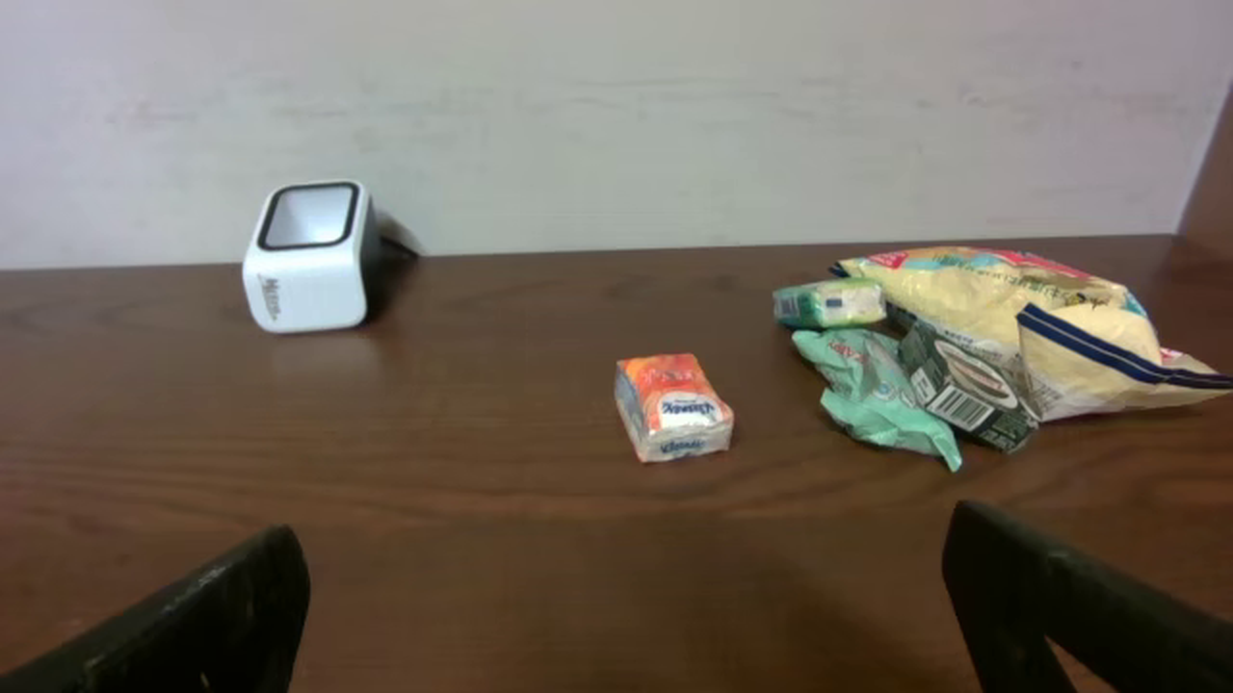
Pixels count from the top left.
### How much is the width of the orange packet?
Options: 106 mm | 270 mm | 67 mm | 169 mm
67 mm

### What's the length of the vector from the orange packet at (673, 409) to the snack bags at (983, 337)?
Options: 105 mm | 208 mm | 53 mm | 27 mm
208 mm

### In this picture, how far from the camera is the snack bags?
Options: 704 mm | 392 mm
392 mm

